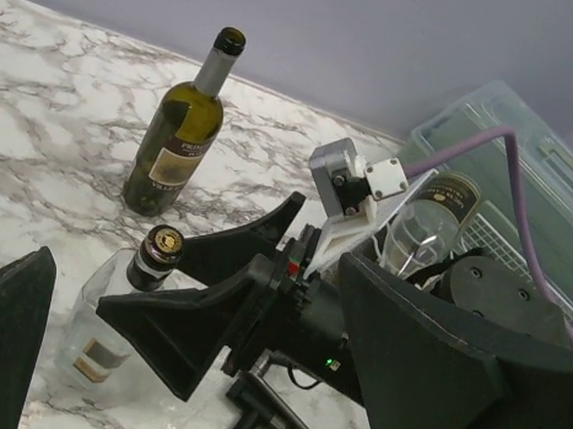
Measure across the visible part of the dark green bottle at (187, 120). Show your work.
Physical span ≈ 7.3 cm
Endpoints: (158, 106), (216, 135)
Span in the image = √((216 - 158)² + (135 - 106)²) = 65 px
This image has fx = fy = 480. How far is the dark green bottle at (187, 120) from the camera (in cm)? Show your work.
Depth = focal length · physical span / span in the image = 480 · 7.3 / 65 = 53.9 cm
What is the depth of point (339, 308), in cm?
28.6
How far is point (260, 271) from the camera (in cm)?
24.7
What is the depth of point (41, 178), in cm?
62.9
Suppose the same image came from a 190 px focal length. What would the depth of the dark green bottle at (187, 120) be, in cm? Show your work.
Depth = focal length · physical span / span in the image = 190 · 7.3 / 65 = 21.3 cm
